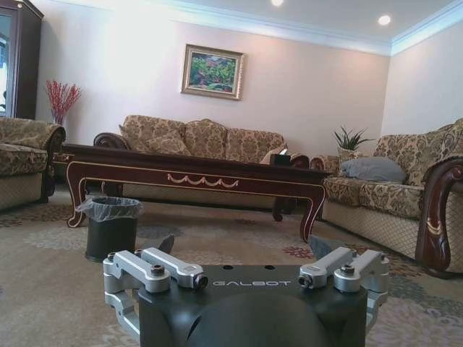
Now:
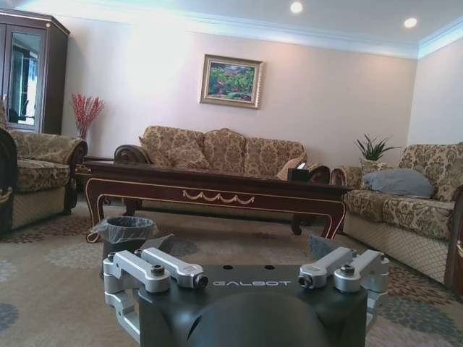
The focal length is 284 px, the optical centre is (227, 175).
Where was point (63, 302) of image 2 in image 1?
[48, 279]
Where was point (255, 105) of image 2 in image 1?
[236, 97]
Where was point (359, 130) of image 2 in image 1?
[336, 123]
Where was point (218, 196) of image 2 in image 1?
[203, 179]
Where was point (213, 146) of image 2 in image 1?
[194, 136]
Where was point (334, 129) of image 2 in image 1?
[313, 121]
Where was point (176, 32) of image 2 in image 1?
[156, 21]
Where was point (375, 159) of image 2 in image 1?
[351, 149]
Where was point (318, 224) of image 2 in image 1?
[298, 212]
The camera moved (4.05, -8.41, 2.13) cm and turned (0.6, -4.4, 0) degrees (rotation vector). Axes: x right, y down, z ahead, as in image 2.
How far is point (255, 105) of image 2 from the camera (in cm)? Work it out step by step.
Match in image 1: (236, 97)
Lens distortion: small
Corrected for the turn = (236, 97) rotated by (-0.6, 4.4, 0) degrees = (258, 100)
Shift in y = 100 − 105 = -5 px, too small to triangulate
Estimated depth ≈ 382.4 cm
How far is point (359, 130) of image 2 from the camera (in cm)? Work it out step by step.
Match in image 1: (336, 123)
Lens distortion: small
Corrected for the turn = (336, 123) rotated by (-0.6, 4.4, 0) degrees = (362, 124)
Shift in y = 124 − 130 = -6 px, too small to triangulate
Estimated depth ≈ 393.2 cm
